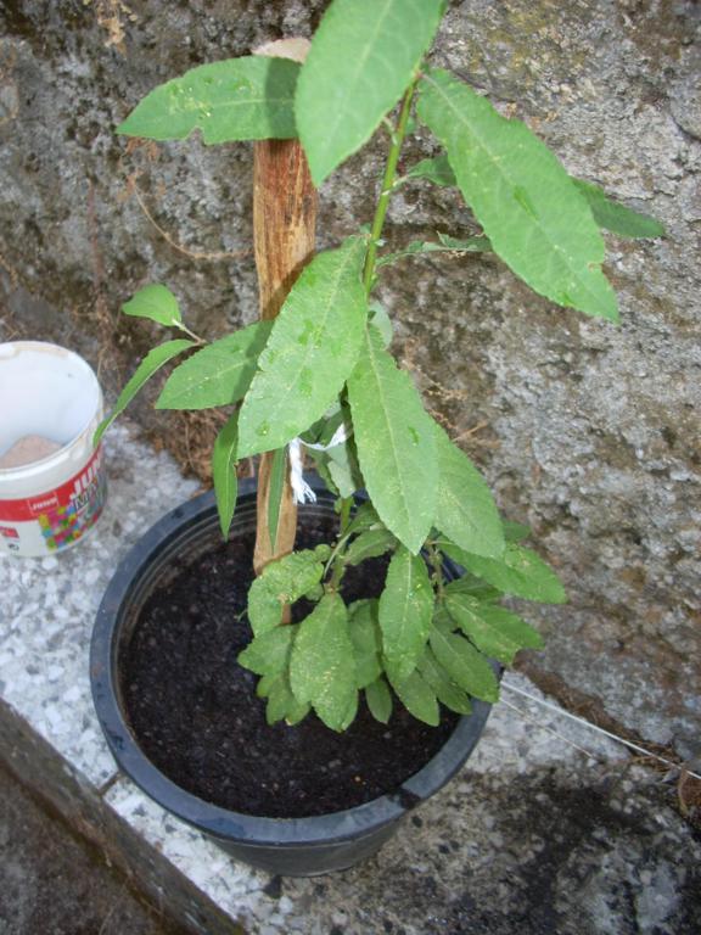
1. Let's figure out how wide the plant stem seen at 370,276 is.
approx. 0.7 cm
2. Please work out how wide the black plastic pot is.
approx. 30.2 cm
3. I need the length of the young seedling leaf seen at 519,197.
approx. 16.2 cm
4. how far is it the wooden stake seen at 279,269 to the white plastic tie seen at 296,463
approx. 15.4 cm
